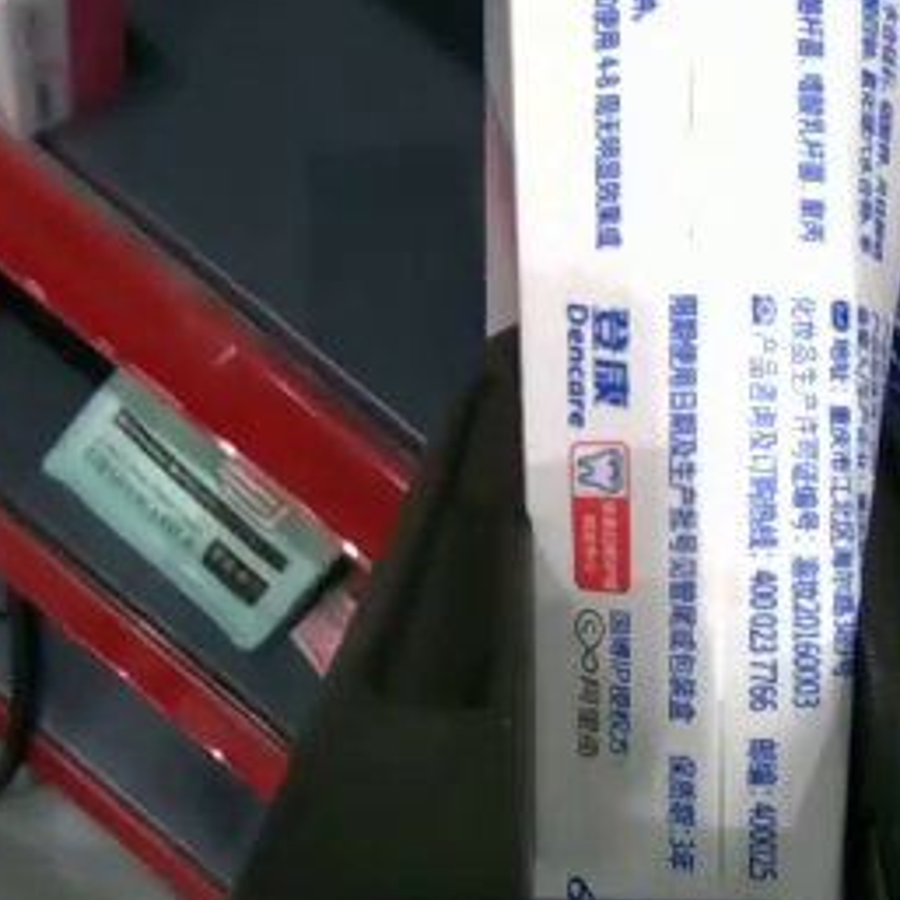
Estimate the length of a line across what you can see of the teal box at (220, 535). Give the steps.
Real span: about 17.7 cm
Endpoints: (80, 417), (302, 605)
Apparent span = sqrt((302 - 80)^2 + (605 - 417)^2) = 291 px
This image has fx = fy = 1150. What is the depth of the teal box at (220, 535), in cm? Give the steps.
Depth = focal length * real span / apparent span = 1150 * 17.7 / 291 = 69.9 cm
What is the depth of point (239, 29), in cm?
39.9
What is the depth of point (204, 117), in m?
0.376
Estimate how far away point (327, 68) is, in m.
0.402
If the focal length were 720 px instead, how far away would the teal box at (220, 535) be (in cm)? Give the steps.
Depth = focal length * real span / apparent span = 720 * 17.7 / 291 = 43.8 cm
